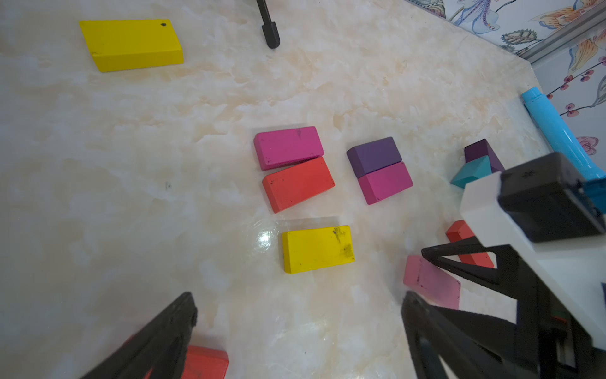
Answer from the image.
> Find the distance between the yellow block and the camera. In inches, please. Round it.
around 7 inches
